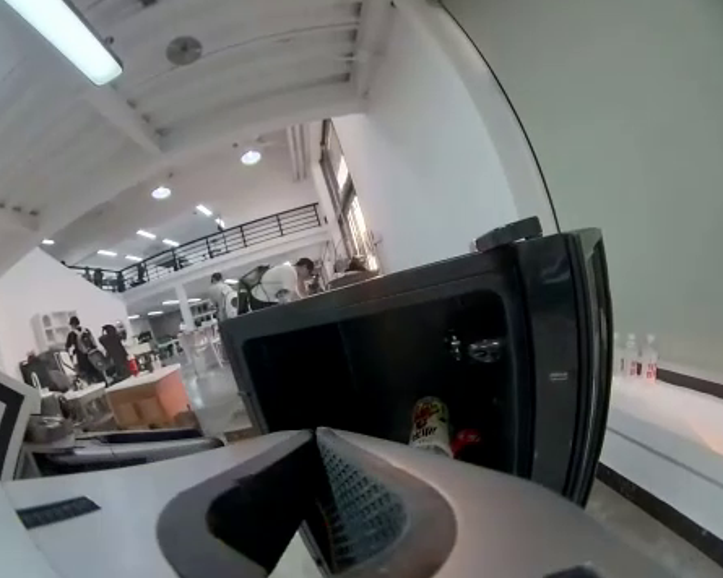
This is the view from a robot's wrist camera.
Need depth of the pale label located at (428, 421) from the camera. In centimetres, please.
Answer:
Looks like 51.8 cm.
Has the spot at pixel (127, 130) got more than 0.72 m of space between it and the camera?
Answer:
Yes
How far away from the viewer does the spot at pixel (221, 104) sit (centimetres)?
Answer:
199.3 cm from the camera.
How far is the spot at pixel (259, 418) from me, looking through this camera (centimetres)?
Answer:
Maybe 36.8 cm.
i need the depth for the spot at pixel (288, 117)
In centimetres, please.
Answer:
Maybe 231.0 cm.
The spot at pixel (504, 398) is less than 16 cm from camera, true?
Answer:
No
